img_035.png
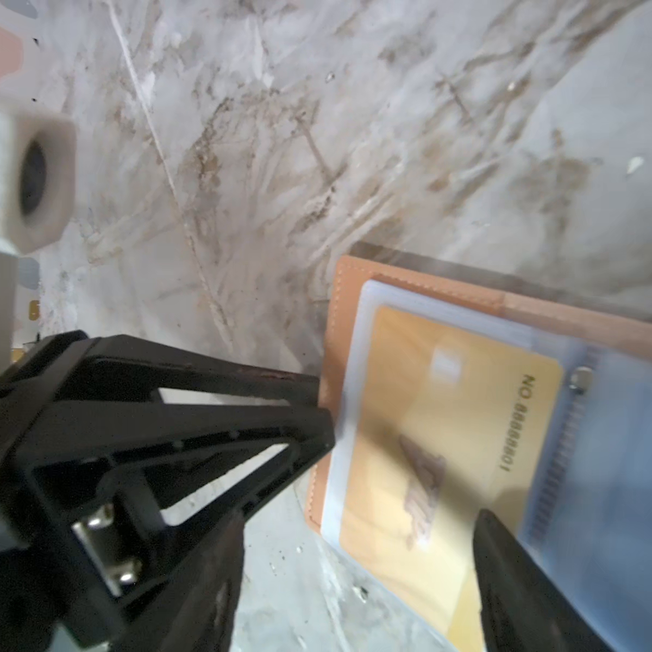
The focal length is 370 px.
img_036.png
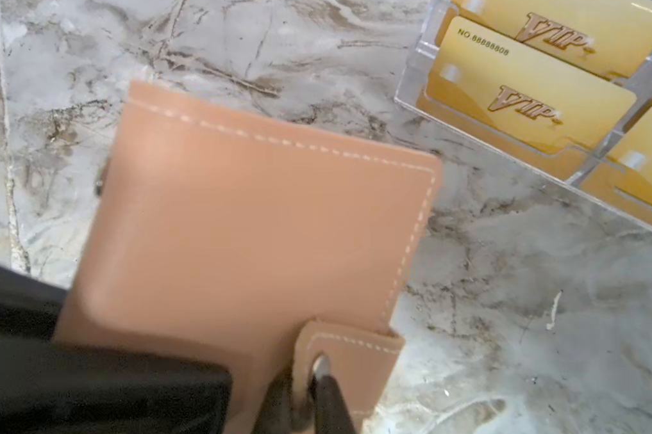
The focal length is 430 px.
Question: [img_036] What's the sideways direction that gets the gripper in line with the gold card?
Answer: right

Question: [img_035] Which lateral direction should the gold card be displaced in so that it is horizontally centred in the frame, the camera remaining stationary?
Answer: left

